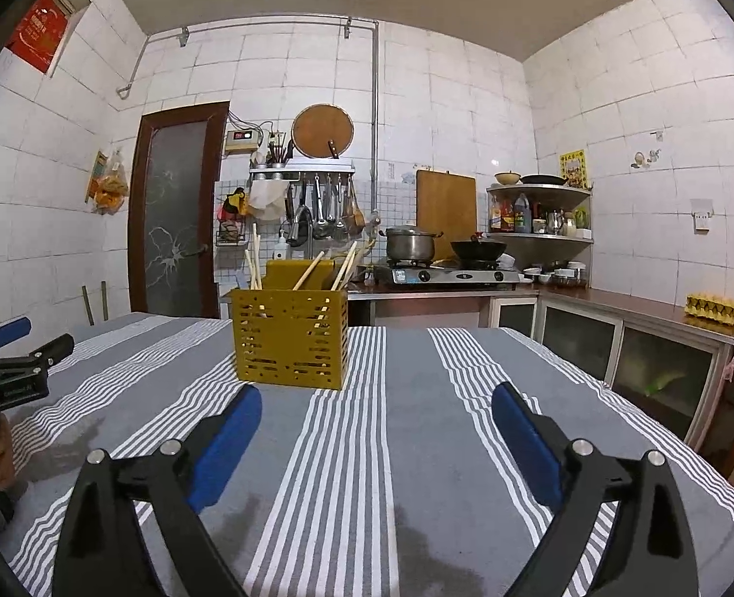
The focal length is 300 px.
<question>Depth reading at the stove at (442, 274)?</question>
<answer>The camera sees the stove at (442, 274) at a depth of 4.4 feet.</answer>
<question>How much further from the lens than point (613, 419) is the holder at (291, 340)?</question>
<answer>The holder at (291, 340) is more remote from the camera than point (613, 419) by 0.5 feet.</answer>
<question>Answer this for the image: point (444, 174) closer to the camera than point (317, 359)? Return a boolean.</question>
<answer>false</answer>
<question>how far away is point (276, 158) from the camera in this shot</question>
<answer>In this image, the depth of point (276, 158) is roughly 5.0 feet.</answer>
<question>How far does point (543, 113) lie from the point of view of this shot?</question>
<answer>From the look of it, point (543, 113) is 5.8 feet from the camera.</answer>
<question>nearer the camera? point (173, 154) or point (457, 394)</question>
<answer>Between point (173, 154) and point (457, 394), the one more in the foreground is point (457, 394).</answer>
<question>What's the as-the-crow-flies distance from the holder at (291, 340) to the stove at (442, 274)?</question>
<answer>The stove at (442, 274) lies at a distance from the holder at (291, 340) of about 3.6 feet.</answer>
